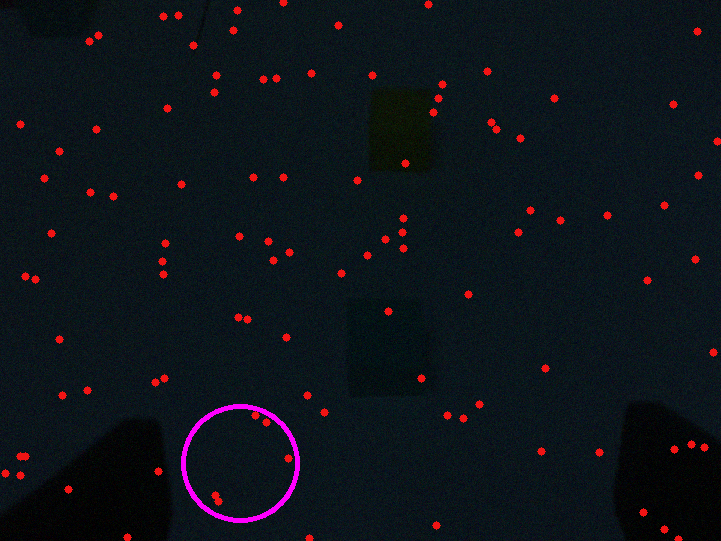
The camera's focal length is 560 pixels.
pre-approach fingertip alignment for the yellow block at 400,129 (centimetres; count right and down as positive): [3.3, -1.0]
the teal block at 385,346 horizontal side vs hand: right
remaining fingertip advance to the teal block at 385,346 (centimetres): 20.2
